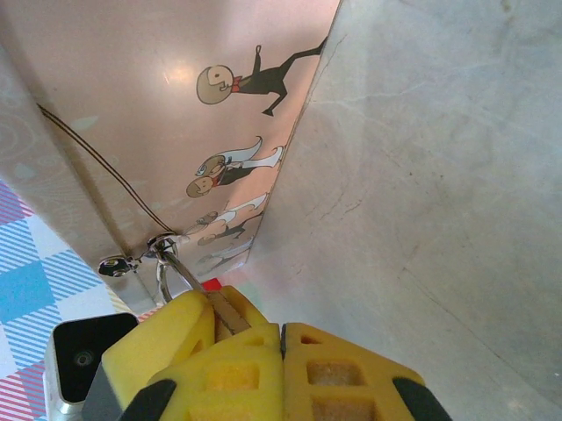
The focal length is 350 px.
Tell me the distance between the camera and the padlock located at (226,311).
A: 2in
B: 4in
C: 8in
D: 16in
B
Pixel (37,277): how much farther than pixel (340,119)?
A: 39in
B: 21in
B
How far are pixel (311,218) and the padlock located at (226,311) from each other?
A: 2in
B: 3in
A
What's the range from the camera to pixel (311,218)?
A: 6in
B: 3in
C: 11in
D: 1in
A
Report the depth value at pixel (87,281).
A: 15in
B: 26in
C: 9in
B
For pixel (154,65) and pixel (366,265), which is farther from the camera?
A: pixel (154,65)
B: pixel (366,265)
B
